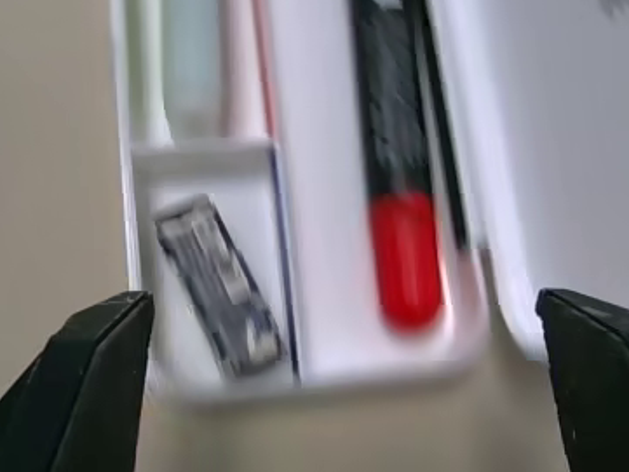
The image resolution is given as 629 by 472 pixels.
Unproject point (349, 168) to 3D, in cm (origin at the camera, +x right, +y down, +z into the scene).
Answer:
(0.9, -1.7, 17.9)

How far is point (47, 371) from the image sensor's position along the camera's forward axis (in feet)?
0.294

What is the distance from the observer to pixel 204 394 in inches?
6.06

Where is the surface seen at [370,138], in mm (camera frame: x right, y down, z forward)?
(14, -25, 177)

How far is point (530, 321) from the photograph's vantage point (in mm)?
161

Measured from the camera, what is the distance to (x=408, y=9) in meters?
0.183

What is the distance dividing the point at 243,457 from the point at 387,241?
0.062m

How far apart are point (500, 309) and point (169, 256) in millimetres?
80

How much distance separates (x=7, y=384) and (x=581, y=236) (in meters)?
0.144

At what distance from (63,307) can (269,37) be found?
8.9cm

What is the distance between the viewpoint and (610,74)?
19.5 cm

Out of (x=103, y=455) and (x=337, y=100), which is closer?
(x=103, y=455)

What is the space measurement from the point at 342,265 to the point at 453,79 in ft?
0.188

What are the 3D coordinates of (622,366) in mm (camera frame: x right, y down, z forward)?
(42, 18, 94)

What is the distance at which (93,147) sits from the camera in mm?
176

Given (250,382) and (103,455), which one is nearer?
(103,455)

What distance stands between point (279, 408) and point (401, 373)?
30mm

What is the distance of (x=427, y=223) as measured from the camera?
0.167m

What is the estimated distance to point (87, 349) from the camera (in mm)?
95

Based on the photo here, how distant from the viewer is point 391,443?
0.162m
